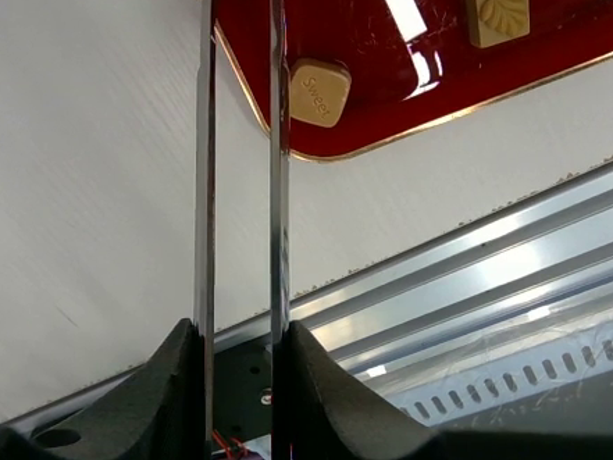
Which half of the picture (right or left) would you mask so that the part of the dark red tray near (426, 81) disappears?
right
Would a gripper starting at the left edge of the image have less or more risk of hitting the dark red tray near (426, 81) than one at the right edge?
less
